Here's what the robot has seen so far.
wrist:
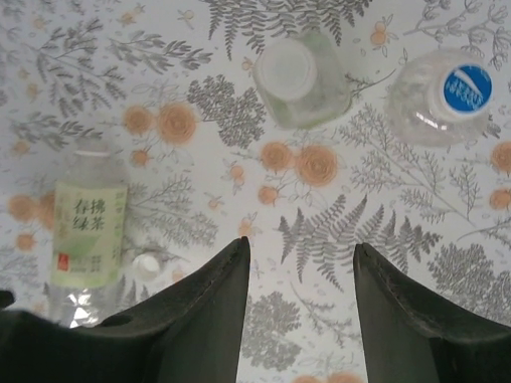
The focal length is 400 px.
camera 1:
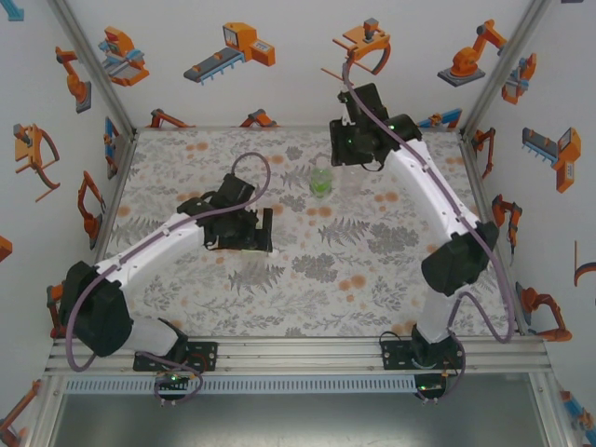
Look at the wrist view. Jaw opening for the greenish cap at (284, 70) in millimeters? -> That'd be about 33 mm.
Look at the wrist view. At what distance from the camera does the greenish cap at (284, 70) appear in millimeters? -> I'd estimate 220 mm.
